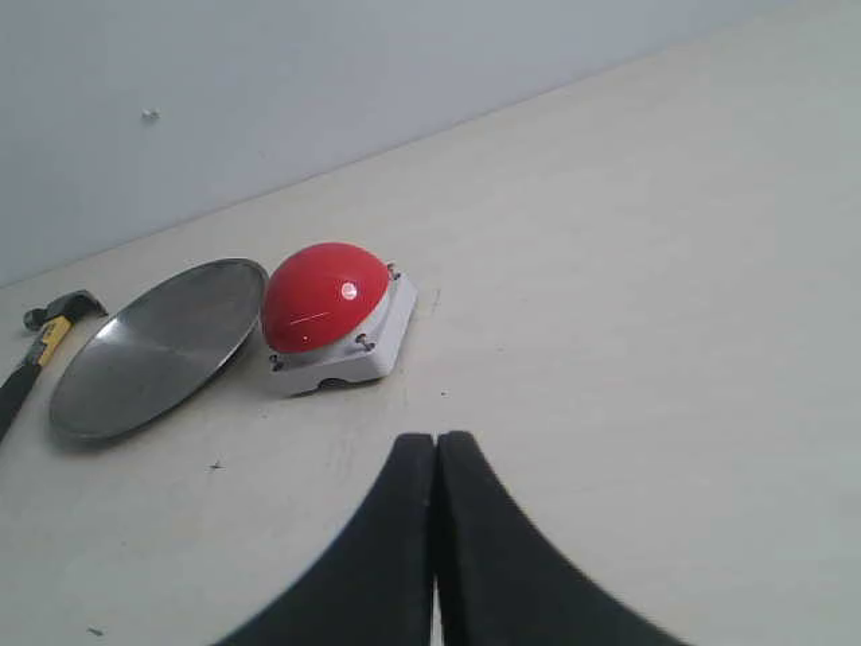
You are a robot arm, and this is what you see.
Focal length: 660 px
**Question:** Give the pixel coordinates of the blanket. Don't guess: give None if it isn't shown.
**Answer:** None

